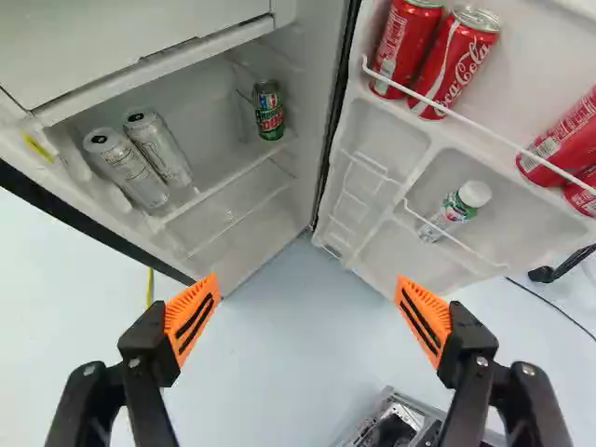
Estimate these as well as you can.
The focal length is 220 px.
- how wide the green-and-red can is? Use mm. Leave out the unit.
= 64
- Could you estimate how far the white cap is from the camera? Use mm. Leave out the unit.
= 326
- Say the depth of the green-and-red can. Use mm. Leave out the unit.
= 484
